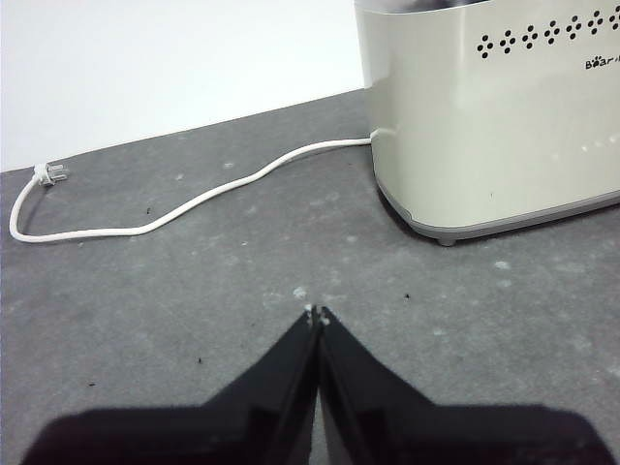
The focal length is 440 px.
Relative to the camera, pixel (237,111) is deeper than pixel (424,125) by 44 cm.
Seen from the camera, pixel (107,109) lies at a depth of 70 cm.
The estimated distance from pixel (438,203) to pixel (237,111) is 50 cm.
